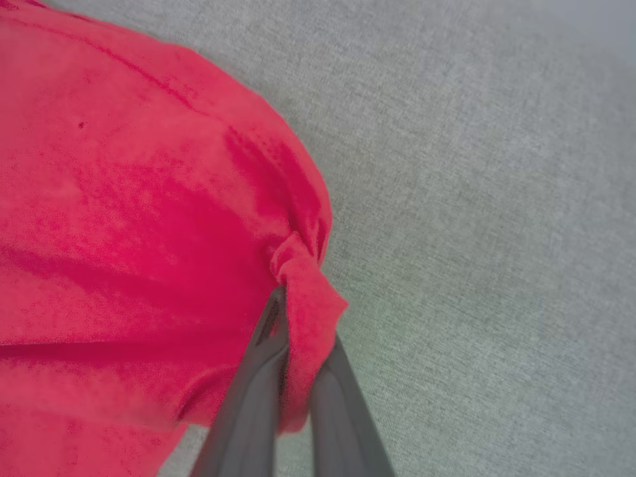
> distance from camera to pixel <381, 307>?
5.6 inches, roughly.
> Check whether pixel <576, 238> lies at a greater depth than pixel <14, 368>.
yep
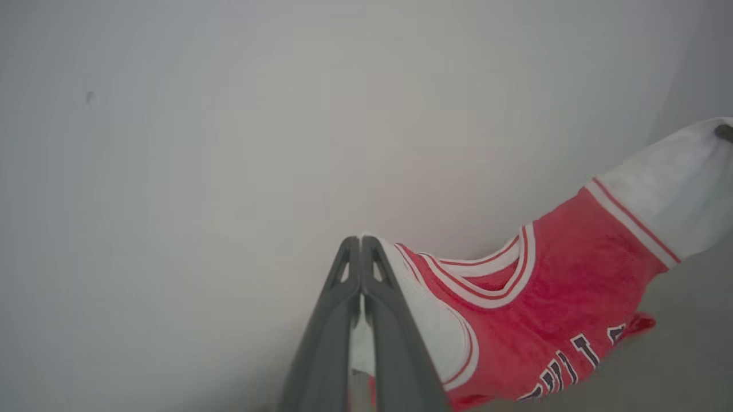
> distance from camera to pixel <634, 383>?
11.4 inches, roughly.
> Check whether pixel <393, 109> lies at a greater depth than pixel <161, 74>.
yep
